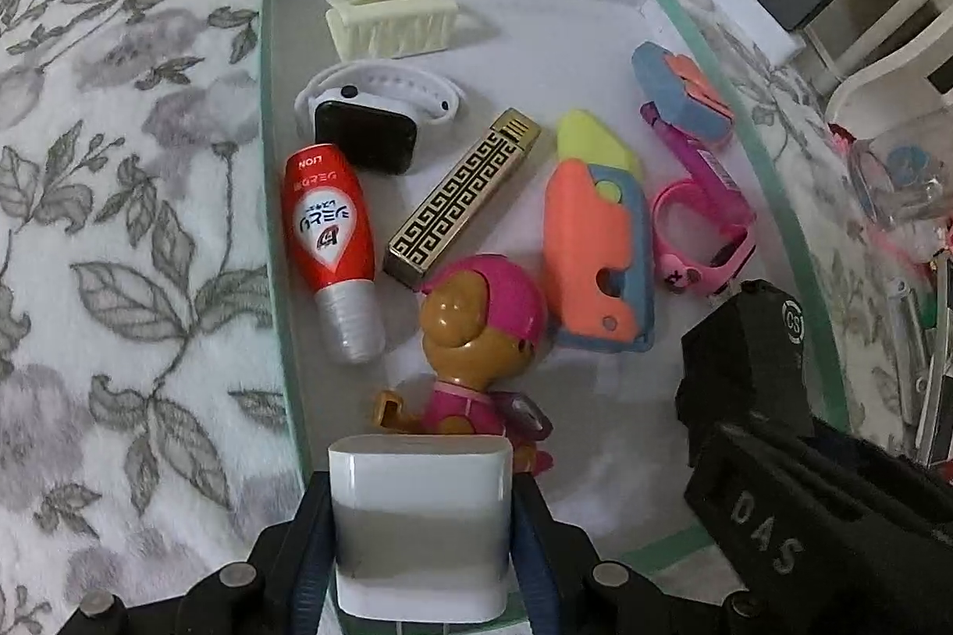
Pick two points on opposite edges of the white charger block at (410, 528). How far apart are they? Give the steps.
Physical size ≈ 3.8 cm
Endpoints: (336, 528), (509, 530)
Size in the image = √((509 − 336)² + (530 − 528)²) = 173 px
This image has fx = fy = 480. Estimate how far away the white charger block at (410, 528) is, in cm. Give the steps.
Depth = focal length × physical size / size in the image = 480 × 3.8 / 173 = 10.5 cm
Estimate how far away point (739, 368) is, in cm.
12.3
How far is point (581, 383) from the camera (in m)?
0.16
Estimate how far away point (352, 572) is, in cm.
9.7
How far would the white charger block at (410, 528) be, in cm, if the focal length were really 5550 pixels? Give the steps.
Depth = focal length × physical size / size in the image = 5550 × 3.8 / 173 = 121.9 cm
